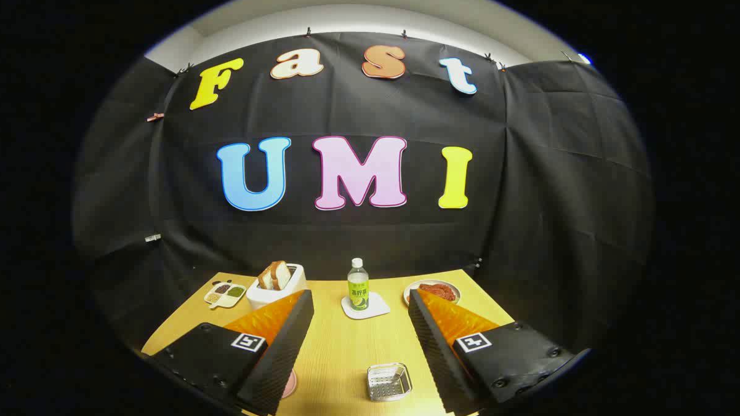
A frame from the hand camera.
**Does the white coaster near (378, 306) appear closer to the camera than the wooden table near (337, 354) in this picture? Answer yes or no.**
No.

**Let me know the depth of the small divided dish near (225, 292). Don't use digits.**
Five hundred seventy-seven millimetres.

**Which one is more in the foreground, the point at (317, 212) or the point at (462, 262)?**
The point at (317, 212).

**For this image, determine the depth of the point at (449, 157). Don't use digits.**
Seven hundred eighty-nine millimetres.

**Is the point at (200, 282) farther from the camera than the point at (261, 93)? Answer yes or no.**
Yes.

